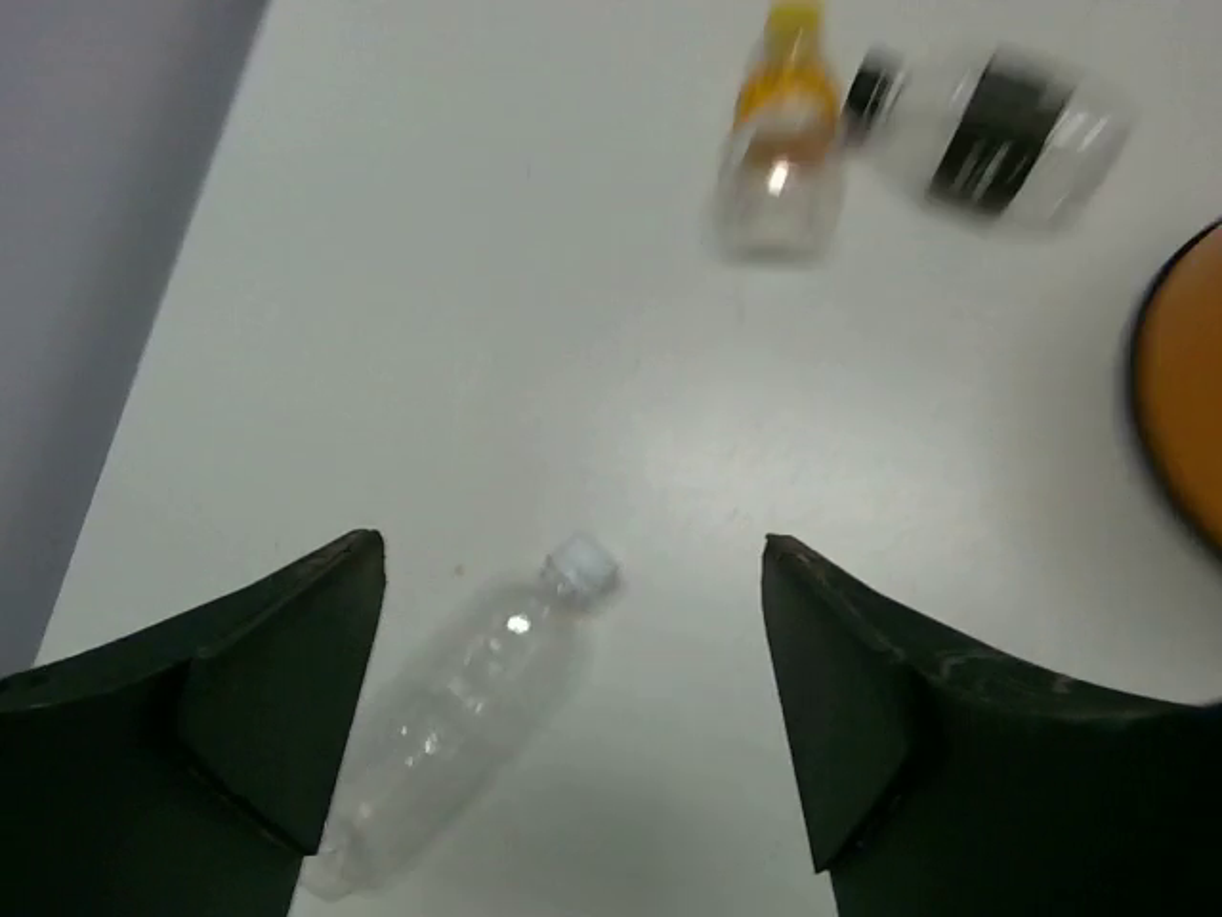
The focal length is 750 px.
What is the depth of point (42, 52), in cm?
43.5
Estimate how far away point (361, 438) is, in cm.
44.9
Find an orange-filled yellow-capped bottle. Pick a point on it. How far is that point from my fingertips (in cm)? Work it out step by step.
Where the fingertips would meet: pixel (569, 550), depth ~ 14.9 cm
Orange-filled yellow-capped bottle: pixel (778, 190), depth ~ 42.2 cm
Forward = object depth - fingertip depth = 42.2 - 14.9 = 27.3 cm
Right of the fingertips ~ 10.8 cm
Down from the fingertips ~ -17.2 cm
Distance = sqrt(forward**2 + right**2 + down**2) = sqrt(27.3**2 + 10.8**2 + (-17.2)**2) = 34.0 cm
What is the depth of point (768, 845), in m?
0.37
